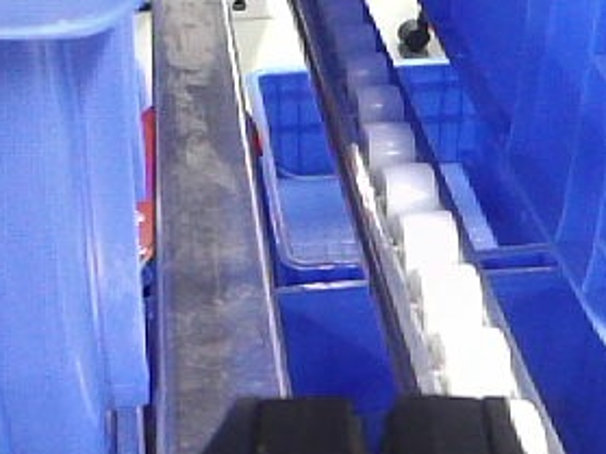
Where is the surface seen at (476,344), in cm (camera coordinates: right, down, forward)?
(5.7, 3.8, 35.4)

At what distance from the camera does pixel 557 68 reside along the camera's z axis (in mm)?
390

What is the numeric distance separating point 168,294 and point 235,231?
37 mm

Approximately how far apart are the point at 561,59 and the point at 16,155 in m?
0.23

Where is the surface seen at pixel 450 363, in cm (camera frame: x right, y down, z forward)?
(4.7, 4.4, 34.7)

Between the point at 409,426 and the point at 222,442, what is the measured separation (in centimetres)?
1.8

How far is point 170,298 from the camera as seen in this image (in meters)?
0.33

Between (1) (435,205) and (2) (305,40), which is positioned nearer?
(1) (435,205)

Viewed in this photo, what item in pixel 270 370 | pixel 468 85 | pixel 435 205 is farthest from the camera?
pixel 468 85

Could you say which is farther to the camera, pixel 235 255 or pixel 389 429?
pixel 235 255

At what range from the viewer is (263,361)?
314 mm

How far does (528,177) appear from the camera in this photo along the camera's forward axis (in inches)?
17.03

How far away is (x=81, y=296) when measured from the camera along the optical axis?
24.7 cm

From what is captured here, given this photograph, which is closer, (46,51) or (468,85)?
(46,51)

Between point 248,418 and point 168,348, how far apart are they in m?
0.21

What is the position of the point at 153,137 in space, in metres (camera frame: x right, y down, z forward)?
(-0.058, -0.035, 0.420)

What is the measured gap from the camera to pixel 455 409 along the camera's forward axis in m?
0.11

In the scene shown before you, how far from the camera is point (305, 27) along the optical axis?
1.888 feet

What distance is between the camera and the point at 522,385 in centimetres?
35.9

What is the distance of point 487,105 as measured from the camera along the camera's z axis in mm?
486

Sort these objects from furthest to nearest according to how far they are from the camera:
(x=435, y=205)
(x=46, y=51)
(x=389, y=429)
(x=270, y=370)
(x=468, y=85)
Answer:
(x=468, y=85), (x=435, y=205), (x=270, y=370), (x=46, y=51), (x=389, y=429)

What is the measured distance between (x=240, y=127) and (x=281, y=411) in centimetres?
30.5

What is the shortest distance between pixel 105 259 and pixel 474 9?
11.48 inches
